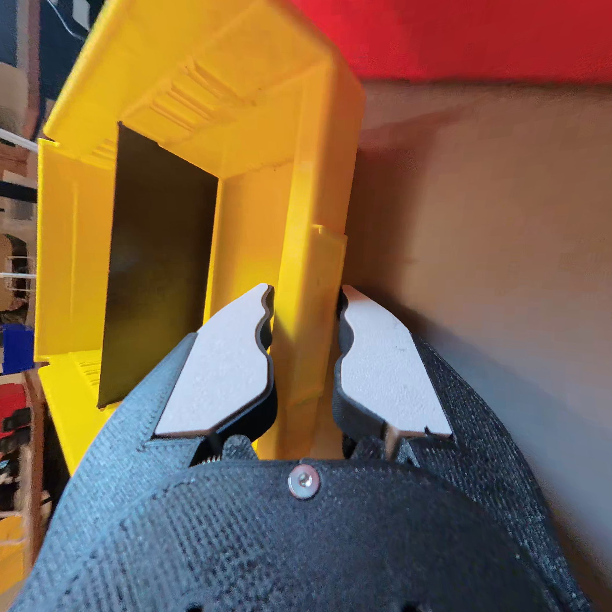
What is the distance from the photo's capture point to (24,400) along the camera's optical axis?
1.37 meters

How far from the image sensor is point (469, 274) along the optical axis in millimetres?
111

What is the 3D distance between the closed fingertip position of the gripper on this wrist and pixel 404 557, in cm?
11.5

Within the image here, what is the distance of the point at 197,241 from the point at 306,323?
15.3cm

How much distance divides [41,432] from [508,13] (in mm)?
1777

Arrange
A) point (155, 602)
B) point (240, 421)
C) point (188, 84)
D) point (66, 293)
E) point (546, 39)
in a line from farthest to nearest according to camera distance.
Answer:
1. point (66, 293)
2. point (188, 84)
3. point (546, 39)
4. point (240, 421)
5. point (155, 602)

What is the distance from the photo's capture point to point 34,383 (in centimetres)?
128.5

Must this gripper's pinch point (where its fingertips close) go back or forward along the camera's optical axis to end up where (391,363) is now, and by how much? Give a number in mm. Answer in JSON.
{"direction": "back", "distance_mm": 63}

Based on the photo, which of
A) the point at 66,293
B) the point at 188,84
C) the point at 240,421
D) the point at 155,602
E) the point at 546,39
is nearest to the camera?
the point at 155,602

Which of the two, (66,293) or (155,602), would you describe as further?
(66,293)

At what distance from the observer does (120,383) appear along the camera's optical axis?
198mm

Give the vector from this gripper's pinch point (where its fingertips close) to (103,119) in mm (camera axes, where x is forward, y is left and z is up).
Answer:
(27, 135, 116)

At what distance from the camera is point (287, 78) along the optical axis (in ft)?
0.35

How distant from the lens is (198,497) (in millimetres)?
47

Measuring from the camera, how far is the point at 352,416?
0.07 metres

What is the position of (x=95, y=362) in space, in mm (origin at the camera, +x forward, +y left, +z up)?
(263, 216, -58)

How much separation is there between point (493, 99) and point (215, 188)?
0.19 metres

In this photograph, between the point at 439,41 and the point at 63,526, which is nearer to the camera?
the point at 63,526

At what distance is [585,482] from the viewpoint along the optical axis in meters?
0.09

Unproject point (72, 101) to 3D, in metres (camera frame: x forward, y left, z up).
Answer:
(0.161, 0.147, 0.129)

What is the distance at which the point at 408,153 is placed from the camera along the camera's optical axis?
0.417 ft

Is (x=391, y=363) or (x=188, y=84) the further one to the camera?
(x=188, y=84)

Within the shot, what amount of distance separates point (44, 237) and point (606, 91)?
15.10 inches

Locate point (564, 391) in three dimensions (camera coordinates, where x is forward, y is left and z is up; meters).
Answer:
(0.092, -0.093, -0.031)

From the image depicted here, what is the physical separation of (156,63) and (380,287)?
149 millimetres

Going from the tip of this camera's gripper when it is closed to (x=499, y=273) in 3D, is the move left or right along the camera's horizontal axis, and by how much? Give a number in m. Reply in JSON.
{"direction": "right", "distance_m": 0.079}

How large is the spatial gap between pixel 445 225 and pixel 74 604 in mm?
149
